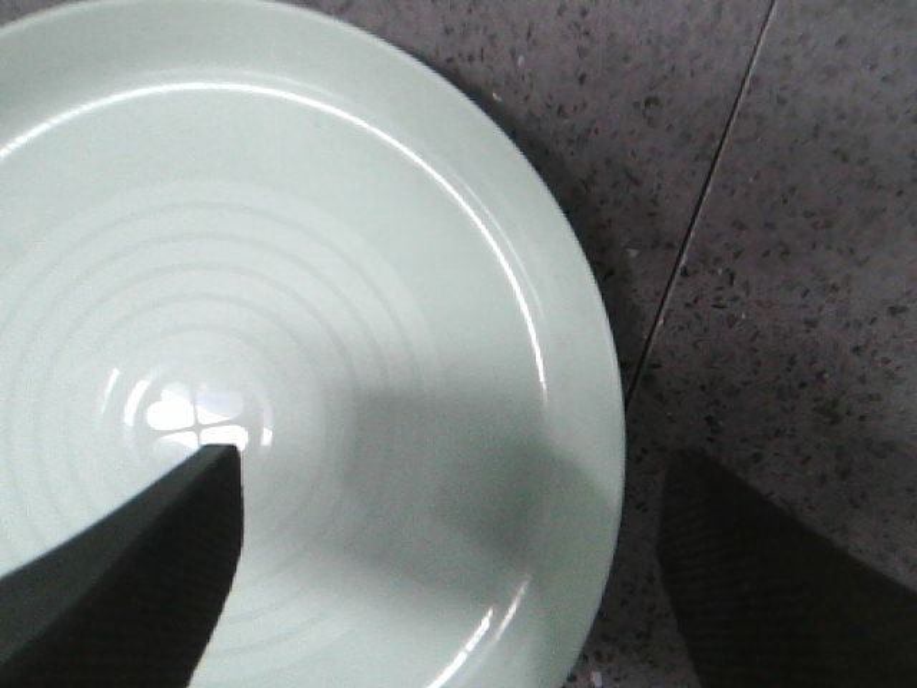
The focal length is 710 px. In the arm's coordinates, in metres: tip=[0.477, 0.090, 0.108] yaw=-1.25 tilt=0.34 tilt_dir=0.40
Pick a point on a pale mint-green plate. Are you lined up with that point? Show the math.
Pale mint-green plate: at (278, 250)
Going straight down, the gripper lands at: (456, 441)
Error right in the picture: about -0.044 m
Error up in the picture: about 0.045 m
Picture right, in the arm's axes = (cos(yaw), sin(yaw)) = (cos(-1.25), sin(-1.25)) = (0.315, -0.949)
Picture up, in the arm's axes = (-sin(yaw), cos(yaw)) = (0.949, 0.315)
Move = error right * picture right + error up * picture up = -0.044 * (0.315, -0.949) + 0.045 * (0.949, 0.315) = (0.029, 0.056) m
Target = tip + move = (0.477, 0.090) + (0.029, 0.056) = (0.506, 0.146) m
Length of the move = sqrt(0.029^2 + 0.056^2) = 0.063 m
Lined up (within 0.02 m)? 0.063 >= 0.02, so no
